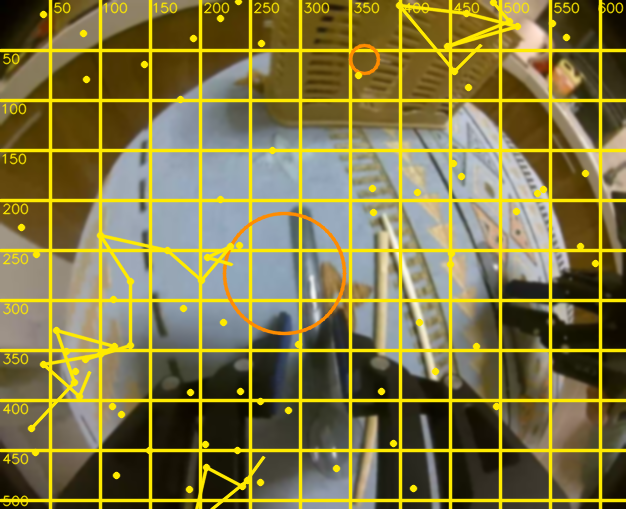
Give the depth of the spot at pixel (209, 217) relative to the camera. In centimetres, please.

13.6 cm.

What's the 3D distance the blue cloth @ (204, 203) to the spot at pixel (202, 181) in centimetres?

1.7 cm.

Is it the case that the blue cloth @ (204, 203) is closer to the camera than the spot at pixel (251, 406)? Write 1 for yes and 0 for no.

0

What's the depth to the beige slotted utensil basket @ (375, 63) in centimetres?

11.3 cm.

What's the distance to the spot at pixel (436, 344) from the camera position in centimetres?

14.1 cm.

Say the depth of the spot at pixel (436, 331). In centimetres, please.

14.3 cm.

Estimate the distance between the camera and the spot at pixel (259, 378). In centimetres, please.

7.1 cm.

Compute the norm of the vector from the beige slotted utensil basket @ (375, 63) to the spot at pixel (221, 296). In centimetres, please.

17.4 cm.

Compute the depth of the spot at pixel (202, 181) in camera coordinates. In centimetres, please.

14.1 cm.

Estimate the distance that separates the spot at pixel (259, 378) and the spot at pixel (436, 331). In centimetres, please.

12.5 cm.

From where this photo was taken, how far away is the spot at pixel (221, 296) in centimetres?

12.6 cm.

